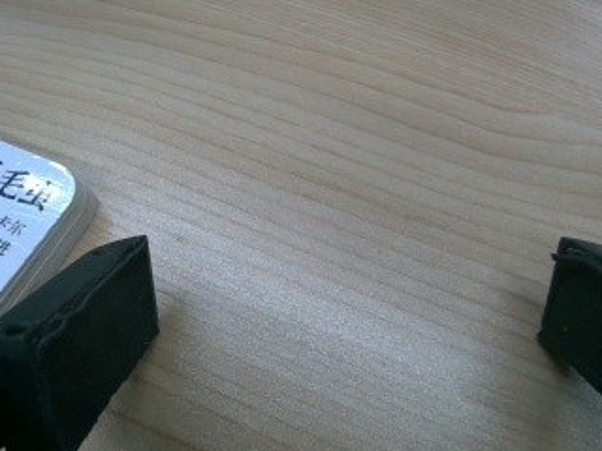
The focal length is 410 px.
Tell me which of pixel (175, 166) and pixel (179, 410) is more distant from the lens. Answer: pixel (175, 166)
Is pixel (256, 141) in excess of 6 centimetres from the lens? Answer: yes
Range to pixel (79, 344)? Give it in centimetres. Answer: 6.4 centimetres
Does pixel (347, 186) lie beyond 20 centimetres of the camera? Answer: no
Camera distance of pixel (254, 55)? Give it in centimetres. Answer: 14.0 centimetres
